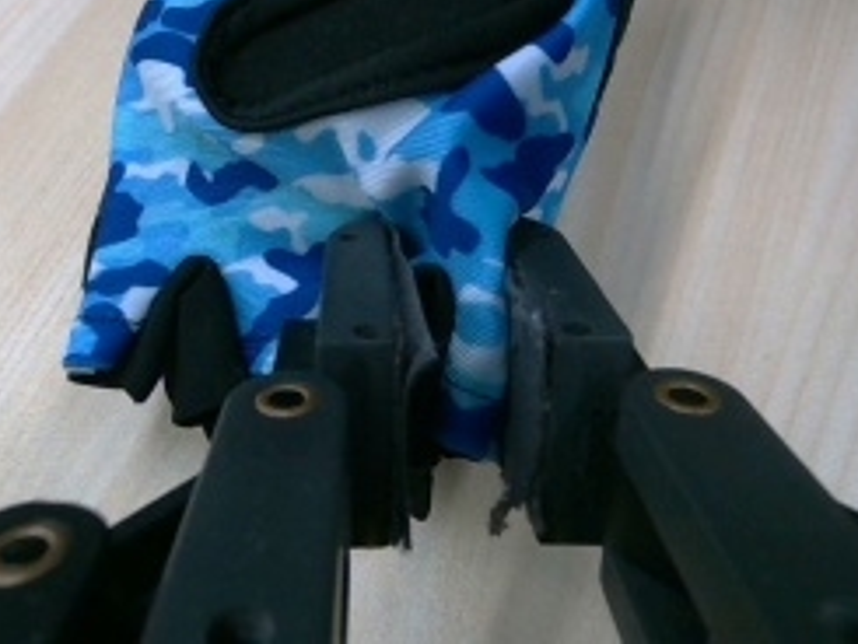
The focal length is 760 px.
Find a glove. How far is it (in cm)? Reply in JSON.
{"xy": [376, 40], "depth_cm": 9.4}
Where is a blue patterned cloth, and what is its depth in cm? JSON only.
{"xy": [453, 162], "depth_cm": 8.5}
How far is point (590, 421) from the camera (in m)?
0.074
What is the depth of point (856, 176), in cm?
13.7
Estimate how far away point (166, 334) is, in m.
0.095
